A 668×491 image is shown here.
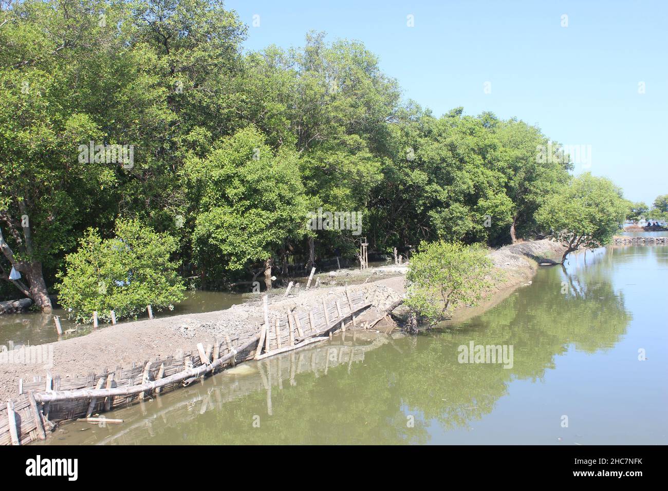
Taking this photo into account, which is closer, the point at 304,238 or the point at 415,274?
the point at 415,274

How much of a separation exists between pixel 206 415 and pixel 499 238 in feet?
165

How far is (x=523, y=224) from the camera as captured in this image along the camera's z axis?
194 feet

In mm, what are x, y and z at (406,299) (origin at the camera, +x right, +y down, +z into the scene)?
(3309, 2467, 22406)

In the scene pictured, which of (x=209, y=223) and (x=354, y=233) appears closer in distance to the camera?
(x=209, y=223)

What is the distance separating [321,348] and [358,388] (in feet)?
14.2

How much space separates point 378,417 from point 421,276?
950cm

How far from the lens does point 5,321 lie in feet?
75.7

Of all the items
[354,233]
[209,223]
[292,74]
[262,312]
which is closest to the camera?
[262,312]

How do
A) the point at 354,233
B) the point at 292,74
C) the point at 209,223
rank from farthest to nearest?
the point at 354,233 > the point at 292,74 > the point at 209,223

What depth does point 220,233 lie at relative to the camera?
26.4 meters

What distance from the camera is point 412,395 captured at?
640 inches

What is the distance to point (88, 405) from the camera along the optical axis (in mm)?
13133

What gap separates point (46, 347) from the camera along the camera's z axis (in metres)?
14.5

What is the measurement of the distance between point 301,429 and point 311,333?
7551mm

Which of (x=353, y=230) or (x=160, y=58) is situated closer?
(x=160, y=58)

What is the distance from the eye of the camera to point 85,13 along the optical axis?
79.3 ft

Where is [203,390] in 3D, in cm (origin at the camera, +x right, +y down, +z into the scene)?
(-418, 466, 1581)

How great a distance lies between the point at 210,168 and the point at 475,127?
35.1 metres

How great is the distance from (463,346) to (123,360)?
43.7 ft

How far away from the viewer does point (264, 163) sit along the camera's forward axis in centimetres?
2767

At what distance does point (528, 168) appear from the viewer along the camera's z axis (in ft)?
175

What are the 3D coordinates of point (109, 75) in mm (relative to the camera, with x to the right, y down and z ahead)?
(-11066, -8360, 24234)
